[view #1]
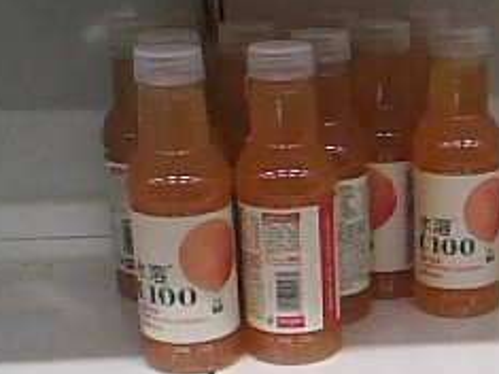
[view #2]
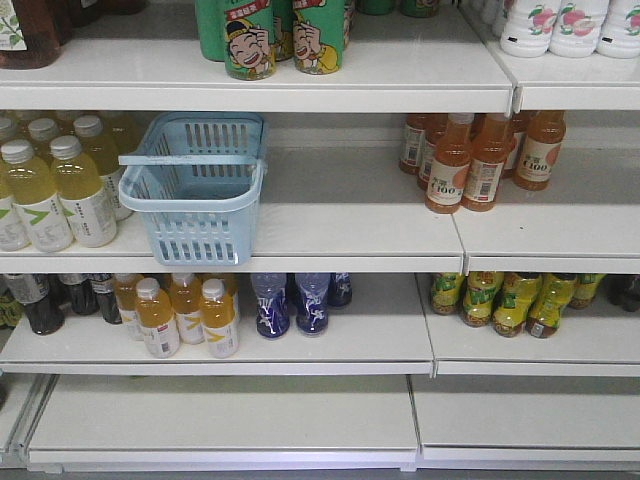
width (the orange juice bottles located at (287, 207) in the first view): 5.8 cm
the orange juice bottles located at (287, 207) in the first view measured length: 19.9 cm
